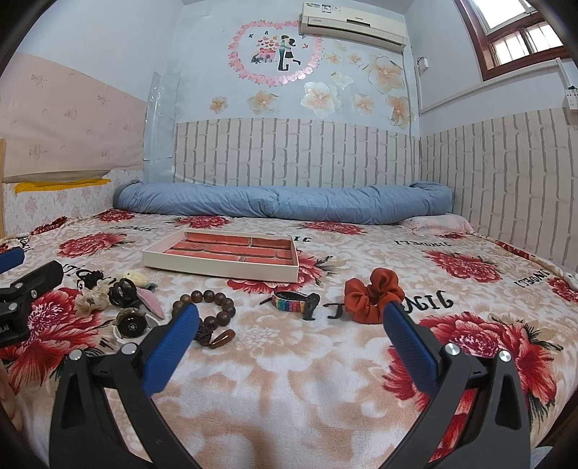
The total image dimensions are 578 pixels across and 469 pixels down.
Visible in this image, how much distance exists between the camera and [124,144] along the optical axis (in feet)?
3.422

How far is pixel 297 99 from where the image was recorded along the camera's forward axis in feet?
4.320

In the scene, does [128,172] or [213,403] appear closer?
[213,403]

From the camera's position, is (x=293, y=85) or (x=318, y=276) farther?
(x=293, y=85)

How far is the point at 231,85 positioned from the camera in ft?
4.188

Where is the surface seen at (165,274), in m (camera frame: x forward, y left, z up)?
(0.393, 0.249, -0.075)

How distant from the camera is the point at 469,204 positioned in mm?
910

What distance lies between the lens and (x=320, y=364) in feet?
0.655

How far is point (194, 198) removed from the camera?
3.429ft

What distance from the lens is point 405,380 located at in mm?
167

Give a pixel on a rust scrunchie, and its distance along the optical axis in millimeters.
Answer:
(372, 292), 309 millimeters

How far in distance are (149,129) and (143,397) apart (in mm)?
1784

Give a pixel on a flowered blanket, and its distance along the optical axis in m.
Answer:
(289, 397), 0.154 m

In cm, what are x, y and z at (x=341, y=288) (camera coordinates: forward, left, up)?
(40.2, -9.6, -9.7)

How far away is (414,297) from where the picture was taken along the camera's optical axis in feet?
1.149

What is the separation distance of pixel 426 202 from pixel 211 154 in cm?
136.4

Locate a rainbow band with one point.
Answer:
(291, 304)

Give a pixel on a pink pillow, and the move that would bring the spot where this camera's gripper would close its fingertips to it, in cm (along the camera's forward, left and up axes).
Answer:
(439,224), offset (80.2, -74.7, 9.9)

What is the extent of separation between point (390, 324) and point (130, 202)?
4.460ft

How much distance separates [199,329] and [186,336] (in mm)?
149

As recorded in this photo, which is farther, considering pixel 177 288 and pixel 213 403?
pixel 177 288
